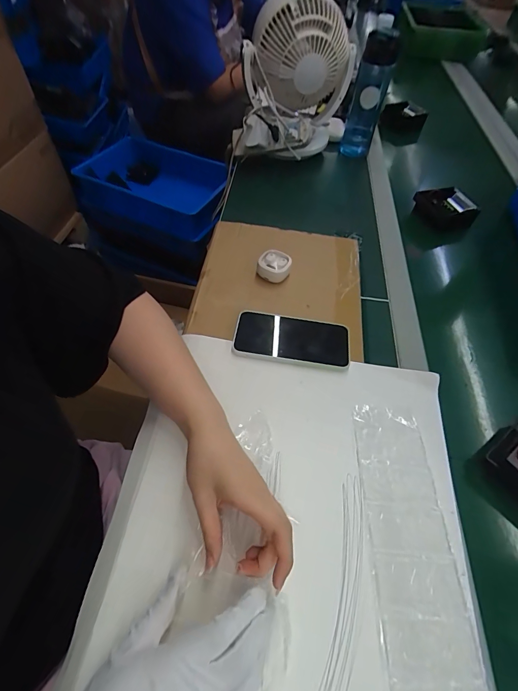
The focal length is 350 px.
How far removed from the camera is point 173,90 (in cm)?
127.9

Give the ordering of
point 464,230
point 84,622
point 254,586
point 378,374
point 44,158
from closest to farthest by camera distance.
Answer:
1. point 254,586
2. point 84,622
3. point 378,374
4. point 464,230
5. point 44,158

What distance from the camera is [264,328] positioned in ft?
1.596

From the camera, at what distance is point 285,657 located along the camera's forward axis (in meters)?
0.300

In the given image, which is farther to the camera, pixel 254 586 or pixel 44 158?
pixel 44 158

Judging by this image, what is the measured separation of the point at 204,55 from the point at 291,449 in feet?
4.440

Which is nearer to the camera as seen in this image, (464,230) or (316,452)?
(316,452)

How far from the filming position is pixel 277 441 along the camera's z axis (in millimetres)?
411

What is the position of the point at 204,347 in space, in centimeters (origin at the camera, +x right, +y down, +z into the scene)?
(-7.5, 0.2, 47.6)

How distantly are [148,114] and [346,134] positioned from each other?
1021mm

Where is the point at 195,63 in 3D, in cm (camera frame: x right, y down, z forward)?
(-21.5, -96.2, 117.2)

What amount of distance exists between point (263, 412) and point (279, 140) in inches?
24.03

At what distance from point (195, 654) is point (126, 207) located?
41.01 inches

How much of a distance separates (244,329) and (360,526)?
0.894 ft

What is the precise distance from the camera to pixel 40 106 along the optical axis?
169.2 centimetres

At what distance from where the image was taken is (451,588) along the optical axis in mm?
343

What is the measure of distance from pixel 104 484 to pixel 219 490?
254mm

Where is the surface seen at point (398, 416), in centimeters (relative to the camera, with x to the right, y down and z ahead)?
(17.4, 8.8, 43.8)

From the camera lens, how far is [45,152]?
1644 millimetres

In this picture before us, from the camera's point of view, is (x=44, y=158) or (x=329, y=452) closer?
(x=329, y=452)

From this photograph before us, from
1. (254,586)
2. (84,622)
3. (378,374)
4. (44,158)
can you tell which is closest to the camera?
(254,586)

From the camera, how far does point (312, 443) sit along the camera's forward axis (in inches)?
16.17

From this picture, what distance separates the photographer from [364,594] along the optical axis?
334mm
